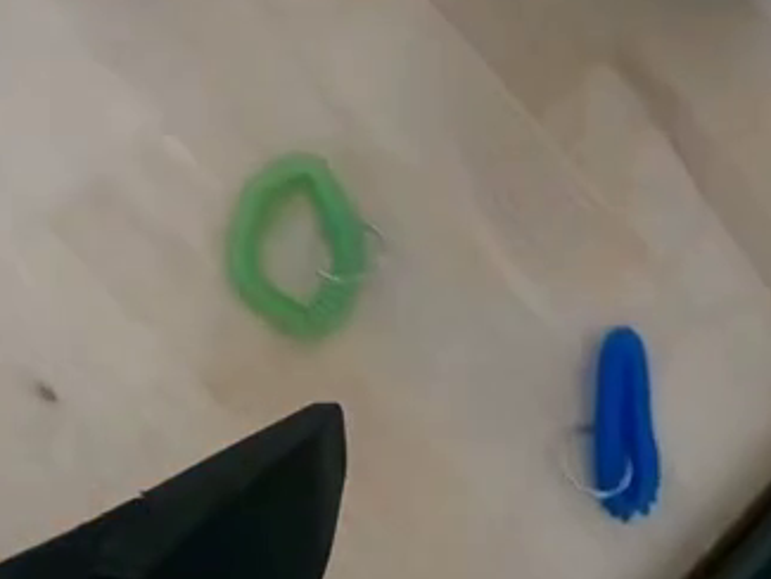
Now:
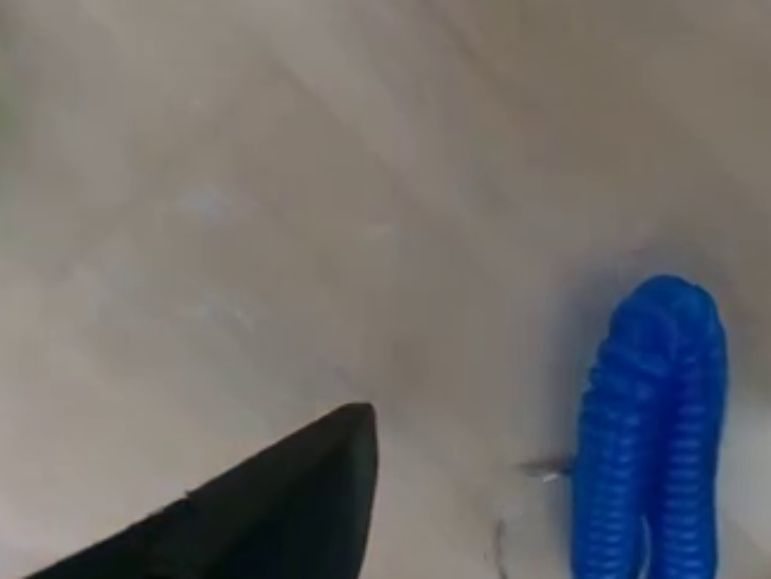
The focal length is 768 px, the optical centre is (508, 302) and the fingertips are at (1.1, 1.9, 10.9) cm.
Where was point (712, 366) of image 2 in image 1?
[644, 363]
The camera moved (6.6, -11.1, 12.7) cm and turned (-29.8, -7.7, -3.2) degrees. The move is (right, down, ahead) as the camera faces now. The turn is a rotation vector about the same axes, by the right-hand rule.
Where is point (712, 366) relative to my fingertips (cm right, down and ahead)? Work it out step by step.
In image 1: (644, 363)
Lens distortion: small
Corrected for the turn = (644, 363) rotated by (29.8, 7.7, 3.2) degrees = (784, -54)
Disparity in y = -54 - 366 = -420 px
Pixels from centre = -54 - 302 = -356 px
Depth = (focal length · move down - pixels from centre · move ahead) / disparity = (768 · (-11.1) - (-356) · 12.7) / (-420) = (-8524.8 - (-4521.2)) / (-420) = -4003.6 / (-420) = 9.5 cm
Right of the camera = (x - centre x) · depth / focal length = (712 - 508) · 9.5 / 768 = 2.5 cm
Down from the camera = (y - centre y) · depth / focal length = (366 - 302) · 9.5 / 768 = 0.8 cm
Offset = (right, down, depth) - fingertips = (2.5, 0.8, 9.5) - (1.1, 1.9, 10.9) = (1.4, -1.1, -1.4) cm
Would the fingertips close on that exact spot? maybe
